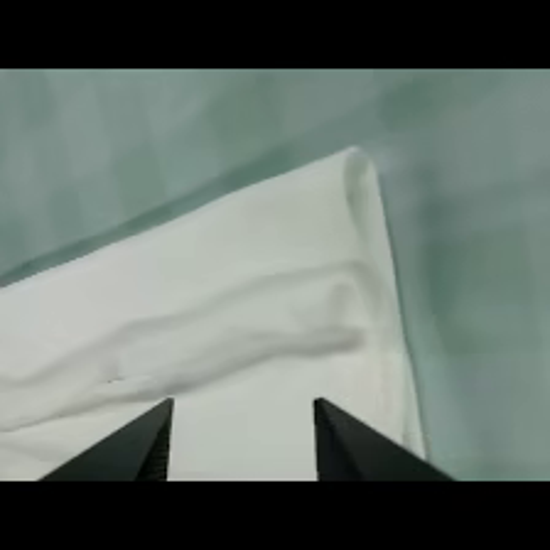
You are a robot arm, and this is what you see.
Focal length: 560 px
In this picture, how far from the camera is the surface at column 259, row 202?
About 23.8 centimetres.
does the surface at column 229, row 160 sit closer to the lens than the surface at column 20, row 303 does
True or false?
True.
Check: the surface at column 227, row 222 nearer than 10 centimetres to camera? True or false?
False.
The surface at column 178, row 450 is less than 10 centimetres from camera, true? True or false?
False.
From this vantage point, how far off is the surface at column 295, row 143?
About 21.4 centimetres.
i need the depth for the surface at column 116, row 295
About 32.6 centimetres.
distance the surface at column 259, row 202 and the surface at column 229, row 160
About 2.2 centimetres.
